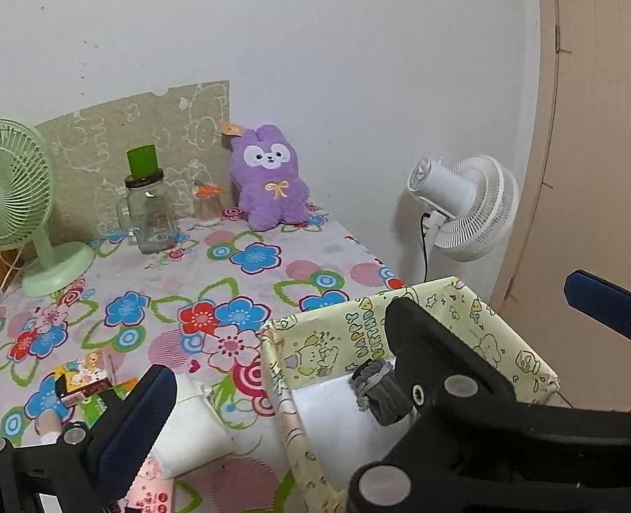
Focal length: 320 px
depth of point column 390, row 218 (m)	0.92
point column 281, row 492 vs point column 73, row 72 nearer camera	point column 281, row 492
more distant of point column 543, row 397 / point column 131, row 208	point column 131, row 208
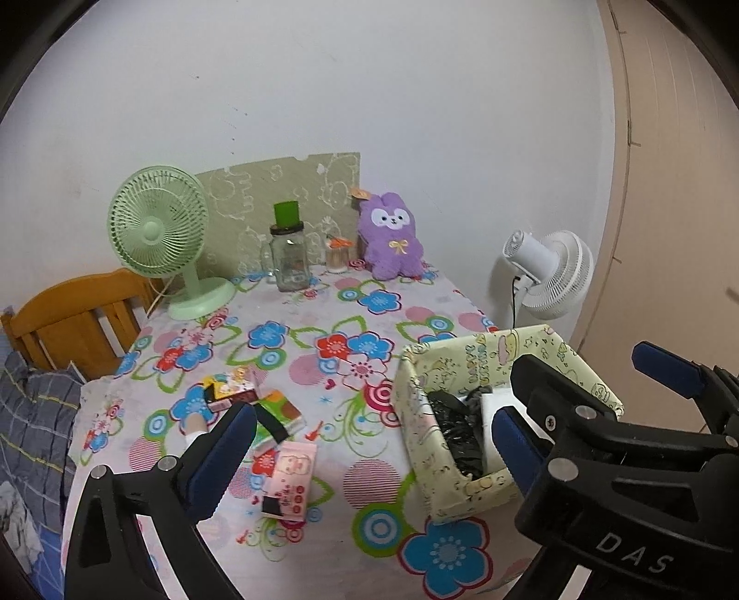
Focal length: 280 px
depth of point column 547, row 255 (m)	0.68
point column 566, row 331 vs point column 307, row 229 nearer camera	point column 307, row 229
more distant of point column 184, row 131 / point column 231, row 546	point column 184, row 131
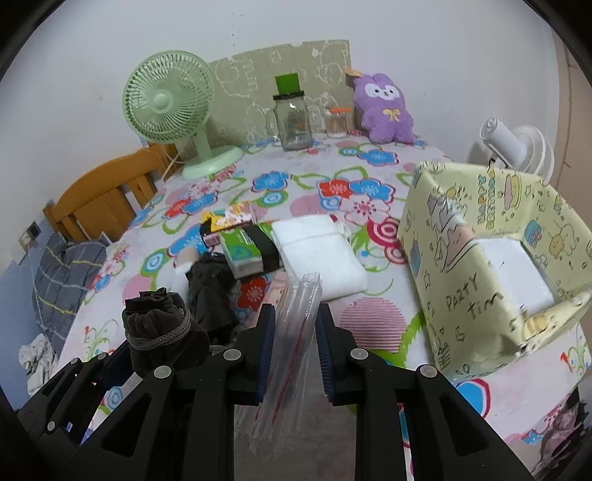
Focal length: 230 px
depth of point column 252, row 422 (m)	0.11
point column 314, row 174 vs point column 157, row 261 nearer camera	point column 157, row 261
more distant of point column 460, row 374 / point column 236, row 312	point column 236, row 312
